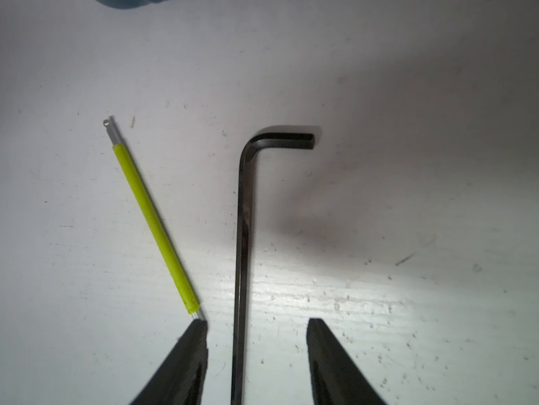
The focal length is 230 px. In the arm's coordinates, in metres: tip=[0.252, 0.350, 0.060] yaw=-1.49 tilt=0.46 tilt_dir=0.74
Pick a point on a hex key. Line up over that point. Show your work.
Hex key: at (293, 141)
Going straight down, the gripper lands at: (279, 278)
Offset right in the picture ≈ 0.008 m
Offset up in the picture ≈ 0.078 m
Picture right, in the arm's axes = (cos(yaw), sin(yaw)) = (cos(-1.49), sin(-1.49)) = (0.081, -0.997)
Picture up, in the arm's axes = (-sin(yaw), cos(yaw)) = (0.997, 0.081)
Move = offset right * picture right + offset up * picture up = 0.008 * (0.081, -0.997) + 0.078 * (0.997, 0.081) = (0.078, -0.002) m
Target = tip + move = (0.252, 0.350) + (0.078, -0.002) = (0.330, 0.348) m
Distance to move = sqrt(0.078^2 + (-0.002)^2) = 0.078 m
Already lined up (within 0.02 m)? 0.078 >= 0.02, so no
